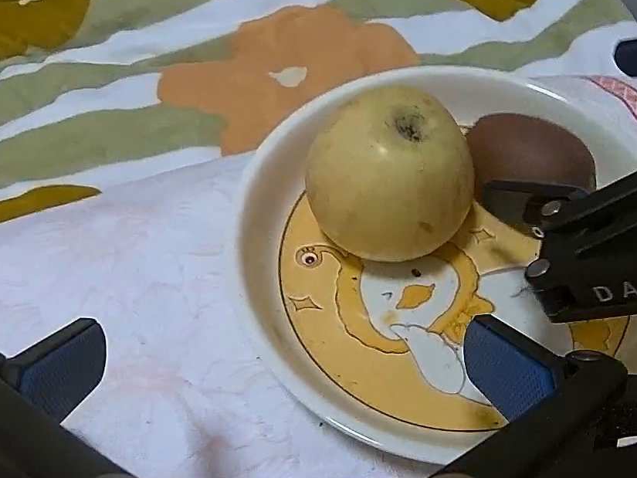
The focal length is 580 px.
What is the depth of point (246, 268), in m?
0.227
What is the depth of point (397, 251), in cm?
22.7
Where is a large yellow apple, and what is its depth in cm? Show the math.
Position in the image: (390, 167)
Opposite edges: (345, 102), (432, 250)
Apparent span = sqrt((432 - 345)^2 + (250 - 102)^2) = 172 px
Physical span: about 6.9 cm
Distance = focal length * physical span / apparent span = 580 * 6.9 / 172 = 23.3 cm
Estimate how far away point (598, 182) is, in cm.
25.4
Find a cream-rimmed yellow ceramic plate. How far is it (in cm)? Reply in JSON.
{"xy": [364, 340], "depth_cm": 22.7}
